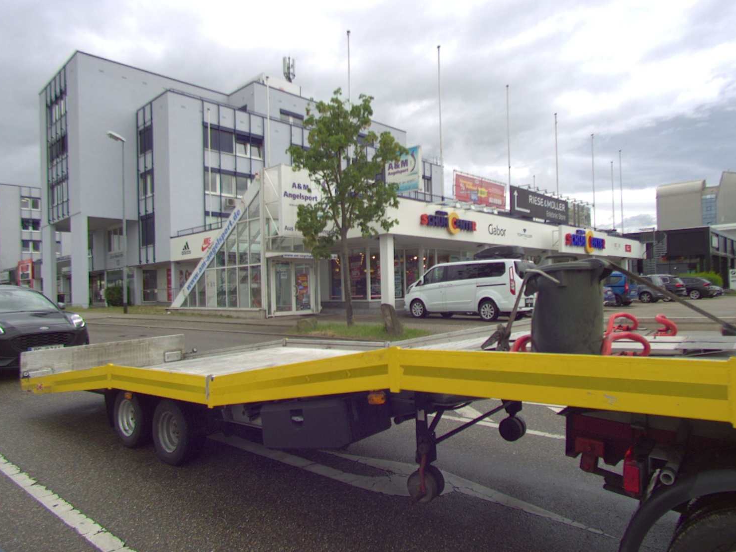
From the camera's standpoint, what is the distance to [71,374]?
6280 millimetres

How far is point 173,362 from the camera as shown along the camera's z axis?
7353 mm

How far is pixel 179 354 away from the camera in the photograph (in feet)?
24.3

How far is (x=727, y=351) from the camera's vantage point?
234cm

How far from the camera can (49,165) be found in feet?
125
